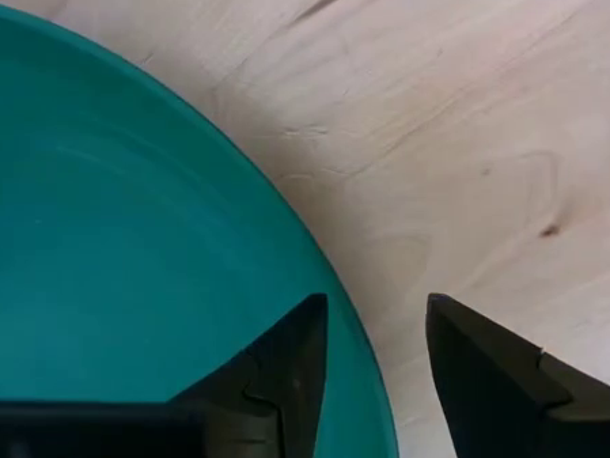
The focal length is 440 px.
Query: the plate @ (61, 246) vs the point at (333, 97), which is further away
Result: The plate @ (61, 246).
Query: How big is the depth gap between the point at (158, 243) and the point at (357, 18) in inches?
Result: 0.9 inches.
Query: What distance is the point at (192, 229) from the camera at in inches?
Result: 5.4 inches.
Query: From the camera's point of view, is the point at (56, 315) more than 10 inches away? (Y/N)
Result: N.
Query: Work out how far the point at (571, 203) is from the camera's viewpoint. Give it in inches.
Result: 4.7 inches.
